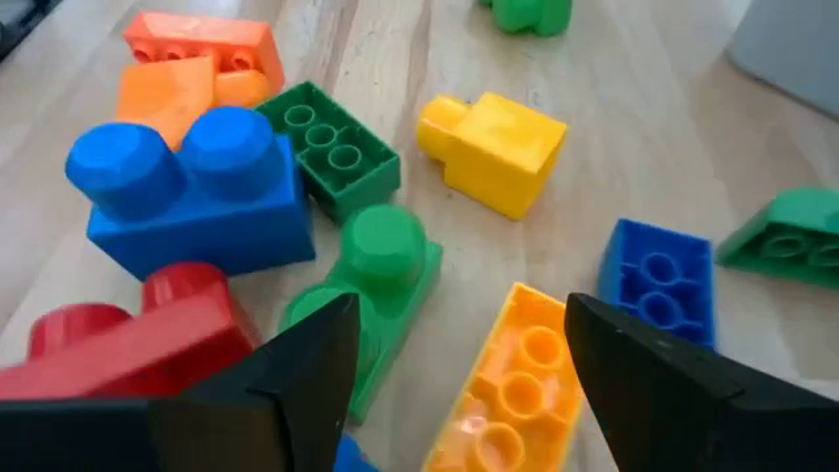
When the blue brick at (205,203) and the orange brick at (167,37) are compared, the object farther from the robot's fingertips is the orange brick.
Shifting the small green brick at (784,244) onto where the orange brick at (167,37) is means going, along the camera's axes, 24.7 centimeters to the left, 9.3 centimeters up and 3.5 centimeters forward.
